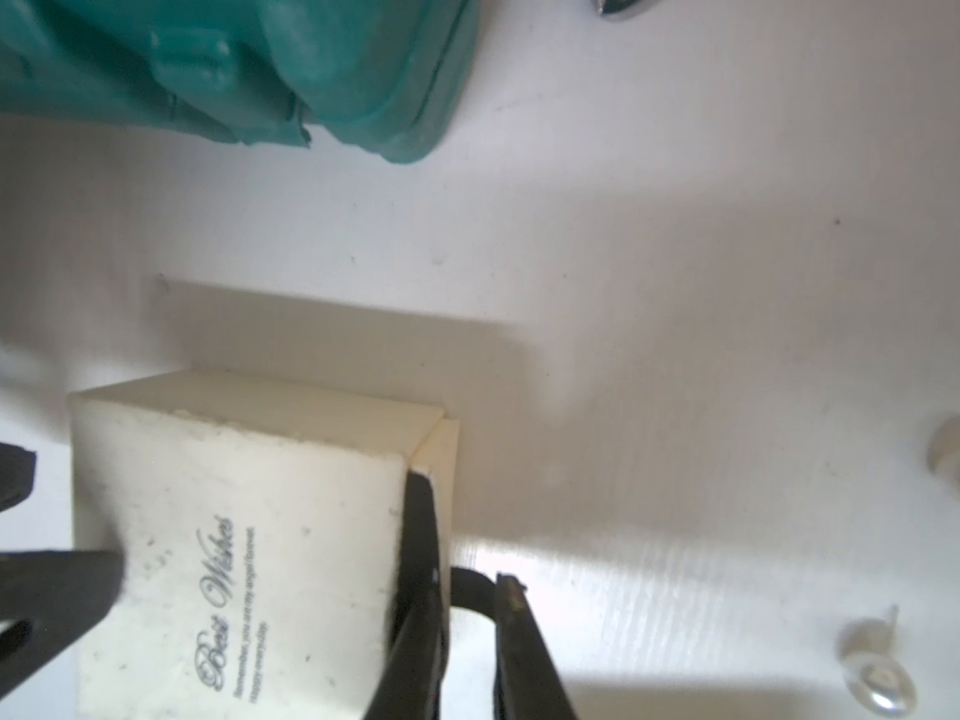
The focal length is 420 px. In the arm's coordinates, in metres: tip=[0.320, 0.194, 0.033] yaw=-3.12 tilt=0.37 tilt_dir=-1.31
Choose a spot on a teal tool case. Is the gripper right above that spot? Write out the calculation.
Teal tool case: at (223, 71)
Going straight down, the gripper lands at: (466, 555)
Offset right in the picture ≈ -0.038 m
Offset up in the picture ≈ 0.100 m
Picture right, in the arm's axes = (cos(yaw), sin(yaw)) = (cos(-3.12), sin(-3.12)) = (-1.000, -0.022)
Picture up, in the arm's axes = (-sin(yaw), cos(yaw)) = (0.022, -1.000)
Move = offset right × picture right + offset up × picture up = -0.038 × (-1.000, -0.022) + 0.100 × (0.022, -1.000) = (0.040, -0.099) m
Target = tip + move = (0.320, 0.194) + (0.040, -0.099) = (0.360, 0.095) m
Distance to move = √(0.040² + (-0.099)²) = 0.107 m
Lined up (within 0.02 m)? 0.107 ≥ 0.02, so no
